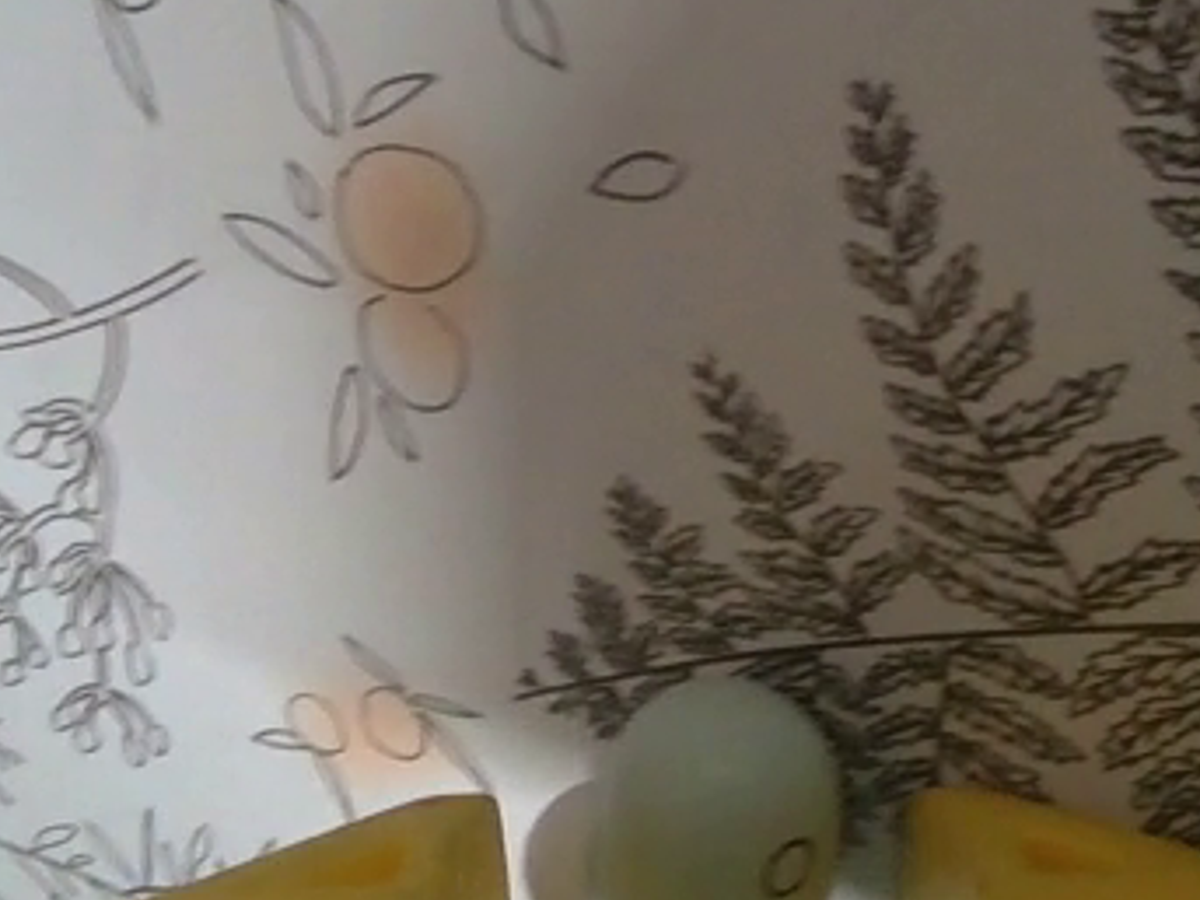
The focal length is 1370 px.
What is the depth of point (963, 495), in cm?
8.4
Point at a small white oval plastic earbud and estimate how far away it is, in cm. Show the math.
Location: (711, 856)
Edge pixels: (592, 822), (838, 857)
Size in the image = sqrt((838 - 592)^2 + (857 - 822)^2) = 248 px
Real size ≈ 1.7 cm
Distance from the camera = focal length * real size / size in the image = 1370 * 1.7 / 248 = 9.4 cm
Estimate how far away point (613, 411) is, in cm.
9.4
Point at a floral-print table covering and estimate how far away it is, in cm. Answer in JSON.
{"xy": [411, 131], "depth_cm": 9.6}
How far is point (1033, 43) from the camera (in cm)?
7.5
